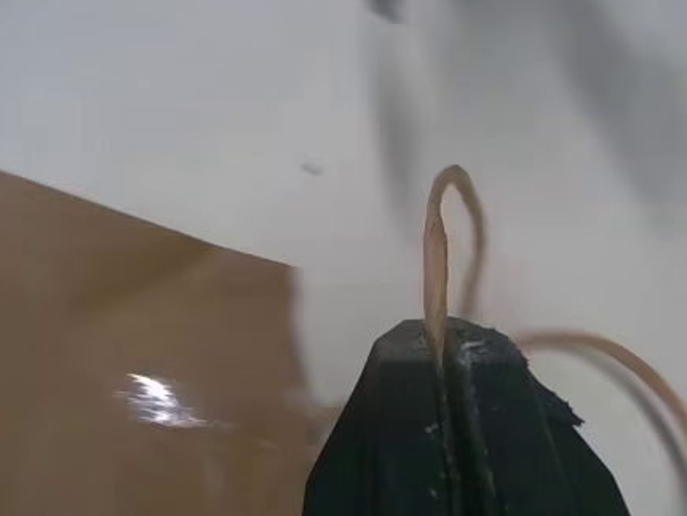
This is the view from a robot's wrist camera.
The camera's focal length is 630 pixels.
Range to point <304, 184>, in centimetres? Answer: 22.6 centimetres
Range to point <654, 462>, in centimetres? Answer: 12.5 centimetres
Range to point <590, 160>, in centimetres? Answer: 19.1 centimetres
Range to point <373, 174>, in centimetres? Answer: 21.9 centimetres
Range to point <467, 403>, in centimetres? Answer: 6.7 centimetres
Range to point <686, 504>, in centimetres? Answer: 11.7 centimetres
